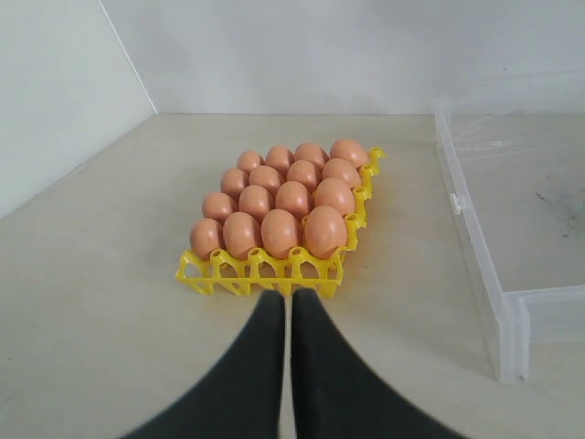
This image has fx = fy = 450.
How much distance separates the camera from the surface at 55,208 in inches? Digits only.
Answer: 33
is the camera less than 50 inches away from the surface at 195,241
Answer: Yes
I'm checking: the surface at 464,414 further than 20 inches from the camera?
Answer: No
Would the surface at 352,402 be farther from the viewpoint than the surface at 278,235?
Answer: No
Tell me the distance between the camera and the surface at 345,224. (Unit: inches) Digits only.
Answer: 19
